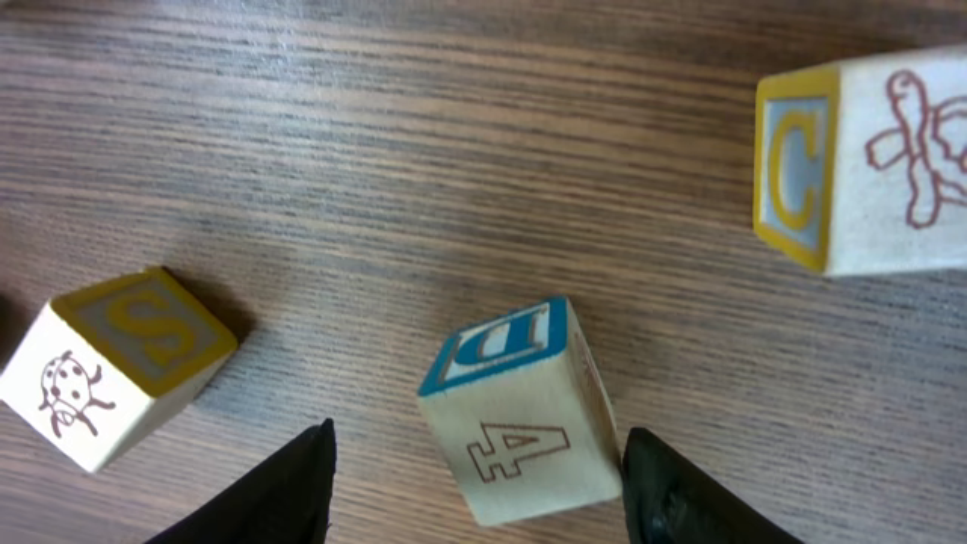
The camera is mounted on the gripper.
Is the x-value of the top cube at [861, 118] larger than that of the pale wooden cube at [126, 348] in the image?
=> Yes.
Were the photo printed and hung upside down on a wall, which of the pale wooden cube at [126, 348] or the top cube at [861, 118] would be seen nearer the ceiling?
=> The pale wooden cube.
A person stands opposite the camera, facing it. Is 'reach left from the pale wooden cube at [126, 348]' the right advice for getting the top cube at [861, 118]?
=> Yes.
